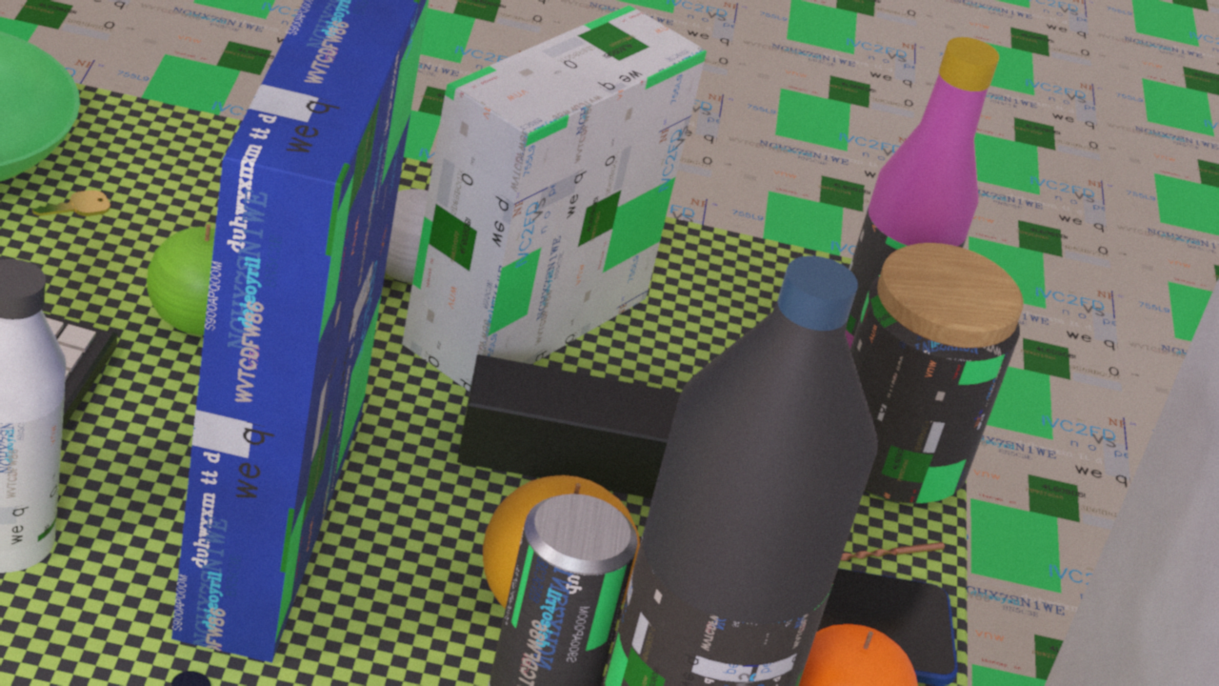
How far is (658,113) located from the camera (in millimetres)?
1356

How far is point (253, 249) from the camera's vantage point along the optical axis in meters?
1.022

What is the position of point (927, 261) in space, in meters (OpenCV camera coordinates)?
(0.178, -0.046, 1.325)

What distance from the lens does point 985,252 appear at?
2.780 m

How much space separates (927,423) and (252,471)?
408 mm

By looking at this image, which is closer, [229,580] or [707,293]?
[229,580]

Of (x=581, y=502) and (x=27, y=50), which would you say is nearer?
(x=581, y=502)

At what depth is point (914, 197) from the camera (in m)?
1.347

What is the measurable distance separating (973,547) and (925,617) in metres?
1.095

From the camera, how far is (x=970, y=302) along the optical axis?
1301 mm

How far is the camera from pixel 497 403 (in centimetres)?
129.2

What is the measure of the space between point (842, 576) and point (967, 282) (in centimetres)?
17.9

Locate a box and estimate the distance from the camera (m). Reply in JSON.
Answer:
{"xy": [549, 191], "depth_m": 1.305}

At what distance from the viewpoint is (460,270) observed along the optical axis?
4.364 feet

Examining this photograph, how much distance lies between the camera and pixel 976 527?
7.795ft

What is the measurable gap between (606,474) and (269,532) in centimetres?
25.2

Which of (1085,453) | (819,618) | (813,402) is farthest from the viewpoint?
(1085,453)

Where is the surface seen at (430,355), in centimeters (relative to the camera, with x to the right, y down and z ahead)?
(-10.4, 0.7, 137.5)
